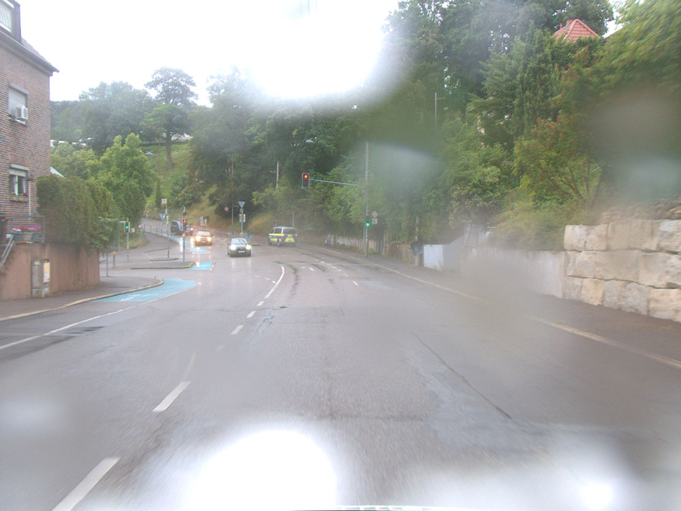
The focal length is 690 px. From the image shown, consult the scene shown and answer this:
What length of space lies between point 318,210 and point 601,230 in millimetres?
55945

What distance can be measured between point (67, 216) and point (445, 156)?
19.7 m

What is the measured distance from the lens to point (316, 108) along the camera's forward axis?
7856 centimetres

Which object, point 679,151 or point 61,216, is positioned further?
point 61,216

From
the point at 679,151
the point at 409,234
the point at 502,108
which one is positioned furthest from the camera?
the point at 409,234

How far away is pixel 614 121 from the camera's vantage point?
1926 centimetres

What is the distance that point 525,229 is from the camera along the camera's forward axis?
24.7 metres

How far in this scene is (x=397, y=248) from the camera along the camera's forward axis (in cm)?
5217

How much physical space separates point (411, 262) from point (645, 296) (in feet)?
104

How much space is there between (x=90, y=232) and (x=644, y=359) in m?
20.2

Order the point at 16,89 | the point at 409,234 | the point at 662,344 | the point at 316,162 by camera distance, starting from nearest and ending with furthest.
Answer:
the point at 662,344 < the point at 16,89 < the point at 409,234 < the point at 316,162

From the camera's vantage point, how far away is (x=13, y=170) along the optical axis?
25963 millimetres

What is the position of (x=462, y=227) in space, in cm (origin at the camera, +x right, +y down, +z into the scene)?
(691, -153, 3881)

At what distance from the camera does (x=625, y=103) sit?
19.0 meters

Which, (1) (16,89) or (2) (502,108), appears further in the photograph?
(2) (502,108)

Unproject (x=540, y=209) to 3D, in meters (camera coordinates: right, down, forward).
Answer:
(7.44, -1.61, 25.52)

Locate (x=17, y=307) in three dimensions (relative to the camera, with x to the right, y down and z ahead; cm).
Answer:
(-864, 133, 1842)

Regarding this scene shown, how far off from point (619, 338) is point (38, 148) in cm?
2460

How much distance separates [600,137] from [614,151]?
1.24 m

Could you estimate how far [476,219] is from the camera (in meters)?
34.5

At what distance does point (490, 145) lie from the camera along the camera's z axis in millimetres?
39455

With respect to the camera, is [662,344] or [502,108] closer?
[662,344]

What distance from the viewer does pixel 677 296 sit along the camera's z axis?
13.8 meters
